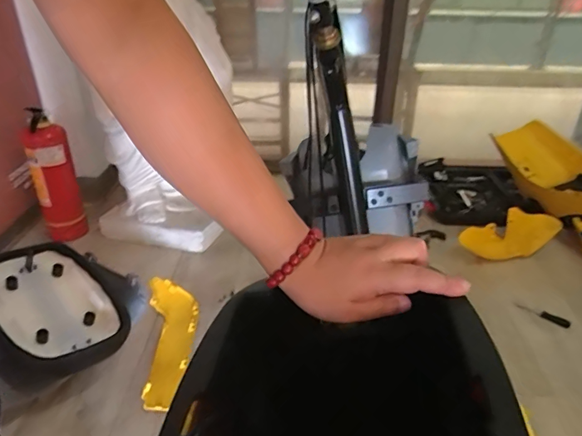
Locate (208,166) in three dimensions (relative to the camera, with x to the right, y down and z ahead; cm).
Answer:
(-6.7, -4.2, 36.7)

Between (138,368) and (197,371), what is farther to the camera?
(138,368)

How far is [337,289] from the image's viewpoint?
0.382 metres

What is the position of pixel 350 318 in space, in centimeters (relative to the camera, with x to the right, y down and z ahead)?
(5.2, 8.7, 38.5)

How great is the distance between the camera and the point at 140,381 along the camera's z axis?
41.50 inches

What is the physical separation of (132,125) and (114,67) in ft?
0.159

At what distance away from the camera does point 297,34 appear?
2185mm

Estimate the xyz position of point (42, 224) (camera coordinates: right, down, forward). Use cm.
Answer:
(-91.3, 2.6, 164.1)

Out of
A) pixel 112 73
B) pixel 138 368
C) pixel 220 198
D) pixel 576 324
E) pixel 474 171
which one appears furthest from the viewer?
pixel 474 171

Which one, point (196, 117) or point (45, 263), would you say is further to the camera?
point (45, 263)

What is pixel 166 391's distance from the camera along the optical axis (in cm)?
102.6

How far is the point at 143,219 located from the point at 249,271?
42.7 centimetres

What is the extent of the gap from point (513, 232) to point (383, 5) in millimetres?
1018

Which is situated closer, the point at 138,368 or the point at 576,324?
the point at 138,368

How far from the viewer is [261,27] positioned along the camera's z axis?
227.0 cm

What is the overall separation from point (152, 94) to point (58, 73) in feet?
4.980

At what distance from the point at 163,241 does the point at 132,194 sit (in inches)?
8.40

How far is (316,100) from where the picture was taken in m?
0.859

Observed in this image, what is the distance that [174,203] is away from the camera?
5.592 ft

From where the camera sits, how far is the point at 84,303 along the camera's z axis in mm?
1084

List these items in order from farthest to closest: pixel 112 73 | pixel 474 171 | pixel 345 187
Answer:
pixel 474 171, pixel 345 187, pixel 112 73

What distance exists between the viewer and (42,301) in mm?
1063

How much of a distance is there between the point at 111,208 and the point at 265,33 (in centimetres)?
124.4
